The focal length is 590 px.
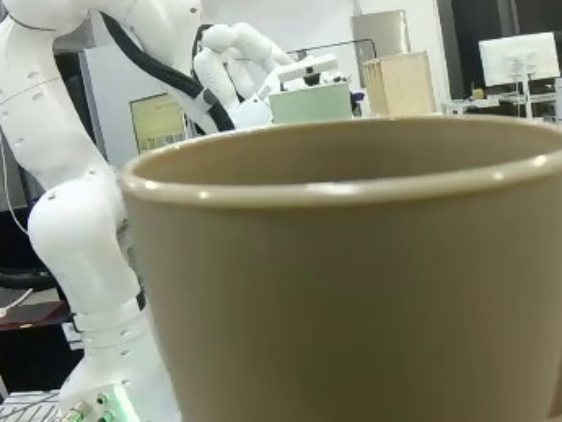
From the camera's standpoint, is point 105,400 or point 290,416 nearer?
point 290,416

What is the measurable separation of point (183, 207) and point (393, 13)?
19.706 feet

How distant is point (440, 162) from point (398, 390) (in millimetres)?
57

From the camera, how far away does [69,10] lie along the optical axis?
75.4 cm

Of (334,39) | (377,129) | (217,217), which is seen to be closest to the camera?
(217,217)

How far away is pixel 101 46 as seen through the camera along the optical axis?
18.894 feet

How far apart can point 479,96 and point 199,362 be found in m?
5.792

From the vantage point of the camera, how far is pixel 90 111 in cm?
591.1

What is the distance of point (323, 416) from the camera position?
0.075m

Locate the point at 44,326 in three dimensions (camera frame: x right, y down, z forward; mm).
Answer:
(-979, 465, 2239)

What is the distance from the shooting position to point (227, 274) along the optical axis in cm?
7.1

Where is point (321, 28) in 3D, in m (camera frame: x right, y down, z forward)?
(0.402, -1.895, 5.838)

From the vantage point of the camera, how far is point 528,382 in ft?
0.257

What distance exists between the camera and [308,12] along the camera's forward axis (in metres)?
5.804

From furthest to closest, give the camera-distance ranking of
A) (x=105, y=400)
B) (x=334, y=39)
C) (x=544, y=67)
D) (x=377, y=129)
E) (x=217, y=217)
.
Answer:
(x=334, y=39) → (x=544, y=67) → (x=105, y=400) → (x=377, y=129) → (x=217, y=217)

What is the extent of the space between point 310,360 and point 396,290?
1.5 cm

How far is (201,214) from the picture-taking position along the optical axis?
0.069 meters

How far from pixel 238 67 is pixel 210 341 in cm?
252.1

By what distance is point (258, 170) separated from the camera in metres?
0.119

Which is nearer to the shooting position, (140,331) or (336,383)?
(336,383)

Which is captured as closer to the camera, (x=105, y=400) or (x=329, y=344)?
(x=329, y=344)

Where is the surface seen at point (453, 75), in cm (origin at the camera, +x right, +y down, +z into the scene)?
(179.7, -143.8, 583.4)

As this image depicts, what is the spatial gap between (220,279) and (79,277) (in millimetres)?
763
